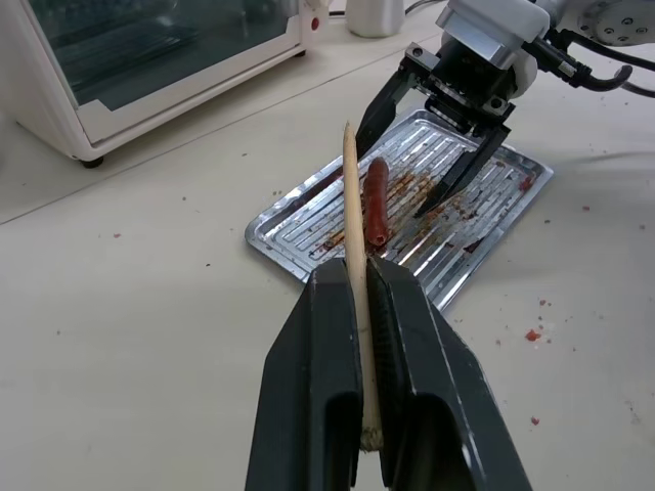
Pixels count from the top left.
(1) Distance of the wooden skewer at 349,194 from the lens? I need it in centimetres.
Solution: roughly 12.7 cm
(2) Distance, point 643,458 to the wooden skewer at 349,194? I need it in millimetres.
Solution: roughly 188 mm
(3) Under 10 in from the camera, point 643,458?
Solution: yes
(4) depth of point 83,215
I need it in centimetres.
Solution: roughly 32.2 cm
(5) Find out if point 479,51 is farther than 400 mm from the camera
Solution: no
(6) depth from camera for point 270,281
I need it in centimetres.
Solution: roughly 26.5 cm
